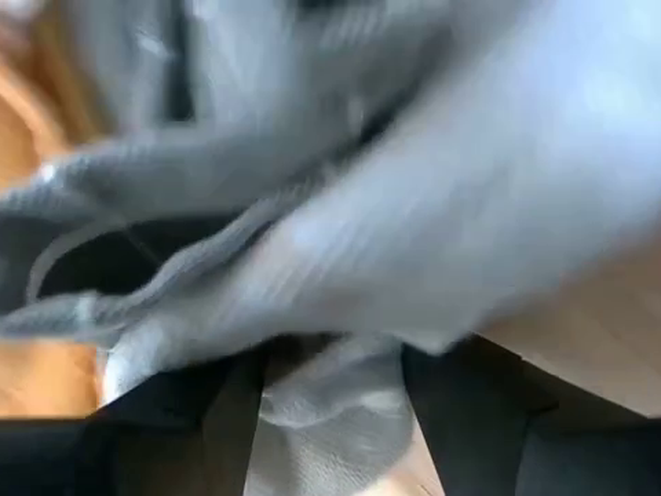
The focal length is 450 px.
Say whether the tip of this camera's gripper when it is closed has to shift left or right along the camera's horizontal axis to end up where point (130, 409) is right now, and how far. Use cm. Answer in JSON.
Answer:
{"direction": "left", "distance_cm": 2.8}

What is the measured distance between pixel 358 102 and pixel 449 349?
0.05 metres

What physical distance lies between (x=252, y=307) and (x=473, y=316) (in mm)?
39

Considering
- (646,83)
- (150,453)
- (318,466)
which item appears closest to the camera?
(150,453)

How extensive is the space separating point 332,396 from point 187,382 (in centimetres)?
3.8

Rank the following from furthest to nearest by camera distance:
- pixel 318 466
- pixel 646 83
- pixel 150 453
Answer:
pixel 318 466, pixel 646 83, pixel 150 453

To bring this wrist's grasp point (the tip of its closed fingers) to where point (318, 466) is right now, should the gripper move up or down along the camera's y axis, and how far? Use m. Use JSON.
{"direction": "down", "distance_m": 0.030}

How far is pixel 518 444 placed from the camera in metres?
0.06

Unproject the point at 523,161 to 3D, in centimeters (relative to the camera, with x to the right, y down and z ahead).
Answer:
(3.1, -1.4, 7.4)

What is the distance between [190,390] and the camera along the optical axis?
0.203 feet

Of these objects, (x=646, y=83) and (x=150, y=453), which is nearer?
(x=150, y=453)

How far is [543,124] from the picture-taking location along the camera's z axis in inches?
2.89

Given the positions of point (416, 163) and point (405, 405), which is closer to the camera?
point (416, 163)

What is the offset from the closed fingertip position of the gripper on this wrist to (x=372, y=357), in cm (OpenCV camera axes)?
(0.7, 0.4, -1.5)

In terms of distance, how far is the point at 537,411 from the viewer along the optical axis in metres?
0.06

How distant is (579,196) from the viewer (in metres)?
0.07

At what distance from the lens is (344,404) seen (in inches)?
3.76

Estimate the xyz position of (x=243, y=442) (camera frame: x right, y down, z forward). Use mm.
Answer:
(-15, 33, 75)

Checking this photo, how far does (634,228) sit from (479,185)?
0.03 metres

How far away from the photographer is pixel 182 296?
7.6cm

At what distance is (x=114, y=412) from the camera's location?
0.181ft

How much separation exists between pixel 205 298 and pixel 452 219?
0.140ft

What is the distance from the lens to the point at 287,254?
0.237 ft

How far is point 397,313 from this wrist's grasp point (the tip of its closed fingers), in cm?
3.1

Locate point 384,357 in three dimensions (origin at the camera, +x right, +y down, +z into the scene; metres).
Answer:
(0.011, 0.023, 0.096)

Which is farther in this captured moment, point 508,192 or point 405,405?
point 405,405

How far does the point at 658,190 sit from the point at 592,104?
0.057 feet
